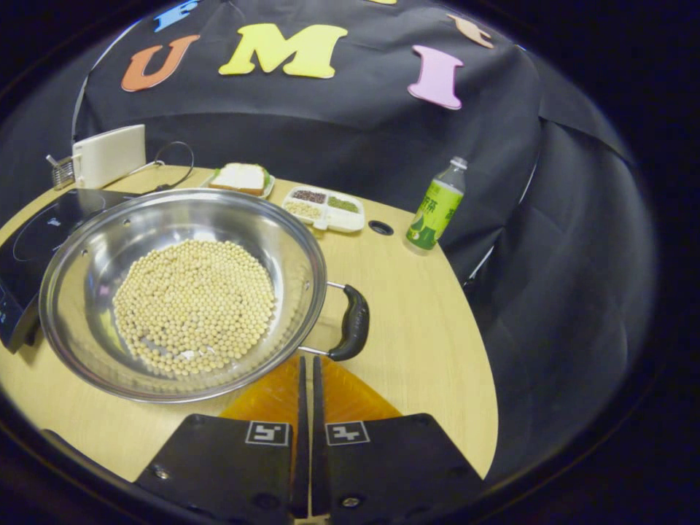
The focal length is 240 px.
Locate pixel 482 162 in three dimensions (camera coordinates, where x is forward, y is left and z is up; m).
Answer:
(0.612, -0.451, 0.361)

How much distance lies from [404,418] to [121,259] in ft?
0.98

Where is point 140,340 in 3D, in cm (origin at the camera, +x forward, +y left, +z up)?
(12.9, 17.5, -7.7)

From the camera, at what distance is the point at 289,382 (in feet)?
0.35

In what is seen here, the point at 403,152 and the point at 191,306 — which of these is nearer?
the point at 191,306

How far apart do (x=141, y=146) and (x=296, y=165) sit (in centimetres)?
48.3

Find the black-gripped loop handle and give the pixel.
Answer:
(354,323)

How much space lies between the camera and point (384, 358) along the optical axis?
0.739 feet

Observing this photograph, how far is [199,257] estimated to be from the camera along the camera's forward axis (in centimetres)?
21.8

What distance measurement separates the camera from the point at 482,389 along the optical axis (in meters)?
0.22

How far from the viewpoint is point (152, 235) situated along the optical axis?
0.660 feet

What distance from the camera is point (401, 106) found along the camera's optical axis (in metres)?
0.52

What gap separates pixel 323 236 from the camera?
0.38 metres

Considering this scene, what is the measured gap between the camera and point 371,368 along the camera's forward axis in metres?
0.21

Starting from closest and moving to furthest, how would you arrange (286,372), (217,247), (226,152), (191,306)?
(286,372)
(191,306)
(217,247)
(226,152)

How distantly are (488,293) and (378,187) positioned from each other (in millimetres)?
563

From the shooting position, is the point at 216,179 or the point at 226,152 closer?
the point at 216,179

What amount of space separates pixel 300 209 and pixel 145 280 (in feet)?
0.97
